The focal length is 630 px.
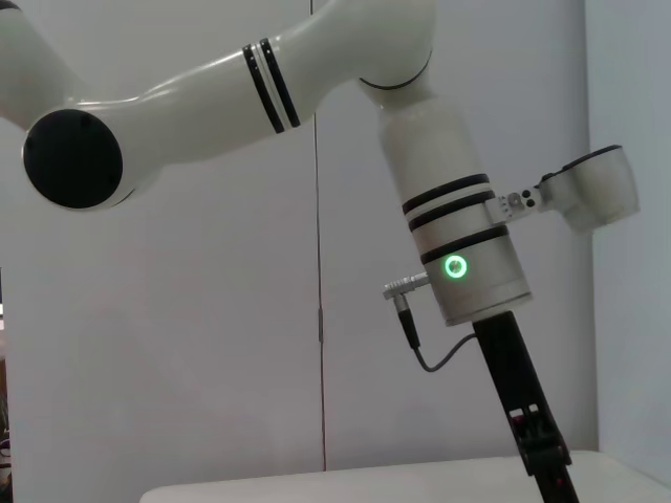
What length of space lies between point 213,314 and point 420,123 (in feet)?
1.601

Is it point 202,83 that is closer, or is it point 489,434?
point 202,83

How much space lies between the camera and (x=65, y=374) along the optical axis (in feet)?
2.622

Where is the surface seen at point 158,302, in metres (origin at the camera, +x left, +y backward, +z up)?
(0.233, -0.808, -0.062)

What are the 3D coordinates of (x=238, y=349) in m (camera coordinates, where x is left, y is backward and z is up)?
(0.135, -0.822, -0.124)

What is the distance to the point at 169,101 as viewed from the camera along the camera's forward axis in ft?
1.225

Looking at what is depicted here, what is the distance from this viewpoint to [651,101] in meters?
0.694

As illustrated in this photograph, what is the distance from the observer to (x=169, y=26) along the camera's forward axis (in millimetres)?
786

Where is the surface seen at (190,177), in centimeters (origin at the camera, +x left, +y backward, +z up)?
(19.2, -80.3, 9.6)

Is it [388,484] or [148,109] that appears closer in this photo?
[148,109]

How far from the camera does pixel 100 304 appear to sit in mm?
800

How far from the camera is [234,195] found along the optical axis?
0.811 metres

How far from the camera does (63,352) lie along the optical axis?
0.798 meters

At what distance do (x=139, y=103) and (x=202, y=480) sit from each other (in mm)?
594

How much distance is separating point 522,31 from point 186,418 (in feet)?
2.150

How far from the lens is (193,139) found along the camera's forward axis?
38.2 cm

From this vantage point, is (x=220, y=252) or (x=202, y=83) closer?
(x=202, y=83)

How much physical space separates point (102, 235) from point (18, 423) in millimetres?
257

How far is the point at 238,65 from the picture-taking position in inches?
14.69

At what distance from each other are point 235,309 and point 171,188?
0.571 ft
